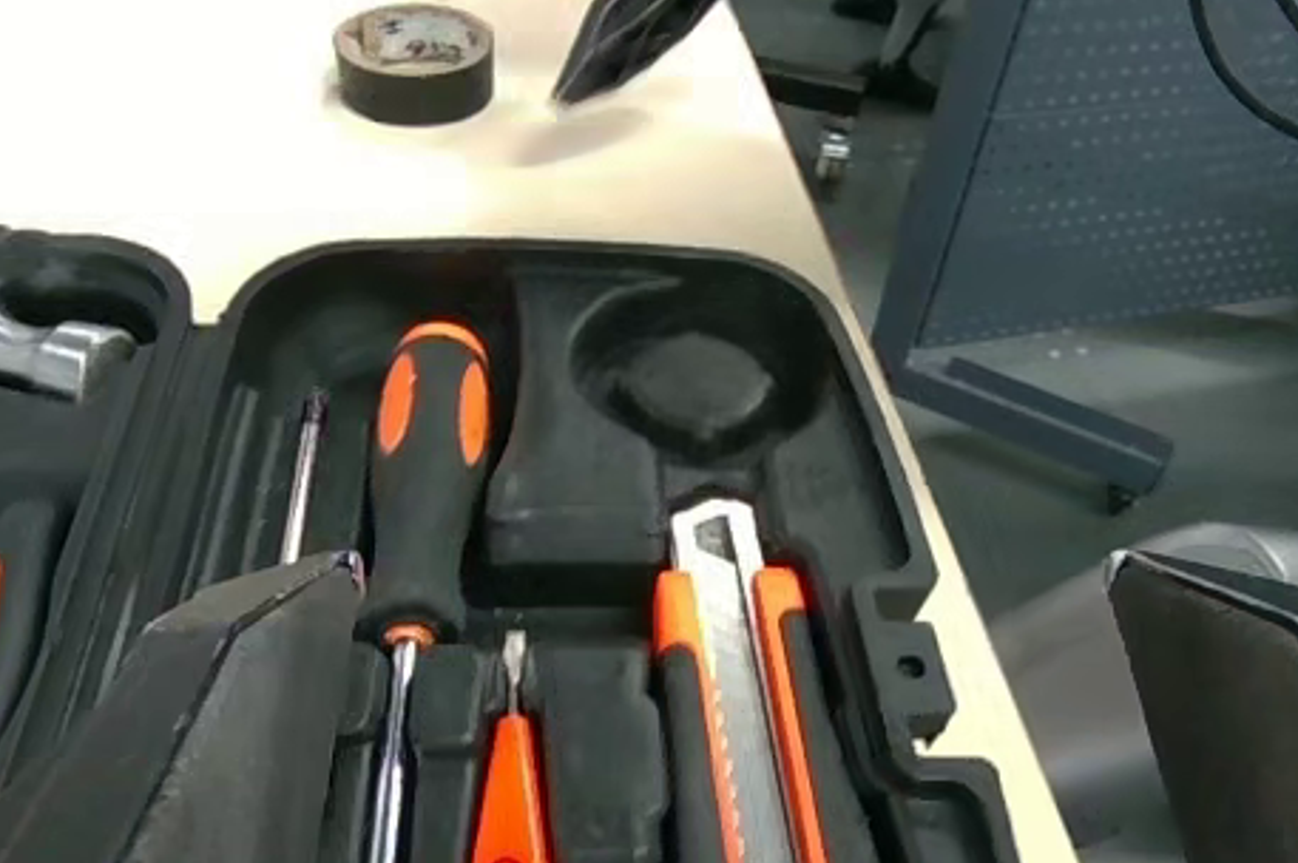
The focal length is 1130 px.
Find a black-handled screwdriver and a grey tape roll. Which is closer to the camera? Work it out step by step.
Black-handled screwdriver: pixel (430, 458), depth ≈ 22.5 cm
Grey tape roll: pixel (416, 63), depth ≈ 34.9 cm
Depths: 22.5 < 34.9
Answer: black-handled screwdriver
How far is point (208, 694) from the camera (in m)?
0.071
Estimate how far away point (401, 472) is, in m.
0.222
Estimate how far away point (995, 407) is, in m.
1.261
